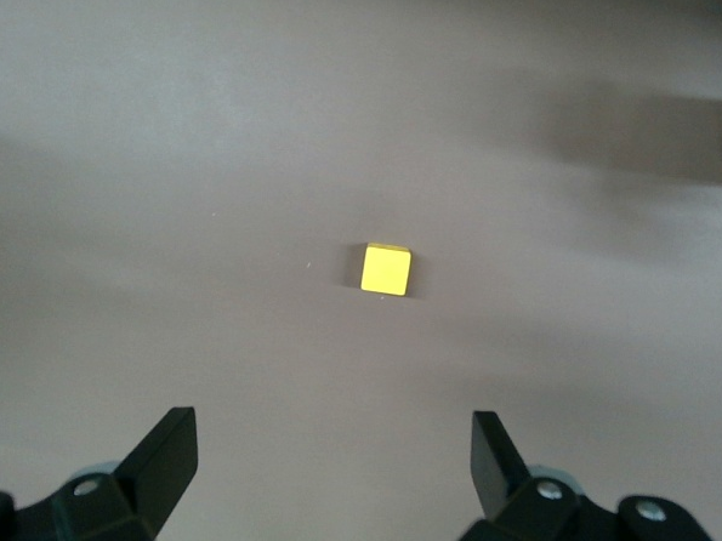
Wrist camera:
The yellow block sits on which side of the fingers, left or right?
Right.
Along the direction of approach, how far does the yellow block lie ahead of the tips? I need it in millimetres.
363mm.
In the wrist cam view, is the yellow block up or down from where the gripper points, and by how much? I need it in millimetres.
Up 6mm.
